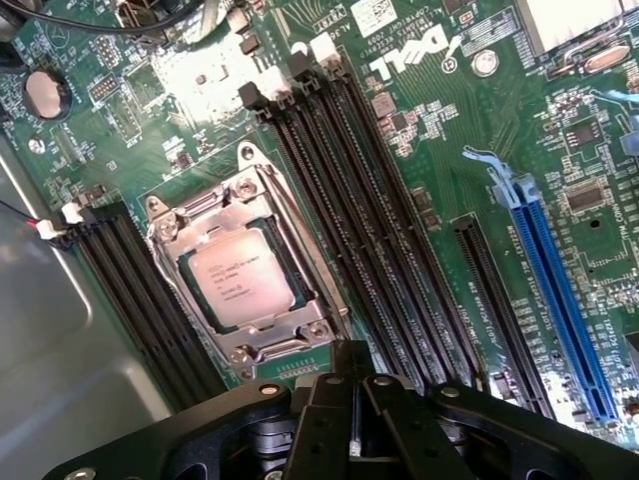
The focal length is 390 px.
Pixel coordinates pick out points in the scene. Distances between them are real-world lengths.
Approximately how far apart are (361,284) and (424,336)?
0.034 metres

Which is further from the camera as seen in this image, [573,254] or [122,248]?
[122,248]

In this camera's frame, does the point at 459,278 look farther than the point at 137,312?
No

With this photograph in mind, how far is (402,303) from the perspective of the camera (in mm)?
162

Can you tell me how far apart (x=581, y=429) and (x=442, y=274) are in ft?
0.287

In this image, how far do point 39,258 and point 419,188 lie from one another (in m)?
0.187

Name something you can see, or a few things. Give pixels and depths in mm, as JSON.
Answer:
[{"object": "cpu", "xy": [241, 275], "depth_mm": 174}, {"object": "green motherboard", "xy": [449, 131], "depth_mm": 140}]

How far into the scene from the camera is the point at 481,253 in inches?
5.51

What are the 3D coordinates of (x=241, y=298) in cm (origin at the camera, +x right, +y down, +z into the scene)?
(-3.5, 2.4, 17.8)

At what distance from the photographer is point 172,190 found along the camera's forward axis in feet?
0.593

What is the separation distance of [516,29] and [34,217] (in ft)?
0.753

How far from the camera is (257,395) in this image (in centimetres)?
10.1

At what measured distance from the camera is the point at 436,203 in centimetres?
14.9

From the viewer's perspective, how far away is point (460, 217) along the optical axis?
0.147 metres

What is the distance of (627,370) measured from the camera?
0.148m

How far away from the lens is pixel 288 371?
0.633ft

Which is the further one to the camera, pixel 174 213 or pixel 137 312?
pixel 137 312

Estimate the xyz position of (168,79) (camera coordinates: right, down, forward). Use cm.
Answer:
(-6.4, -7.0, 16.5)
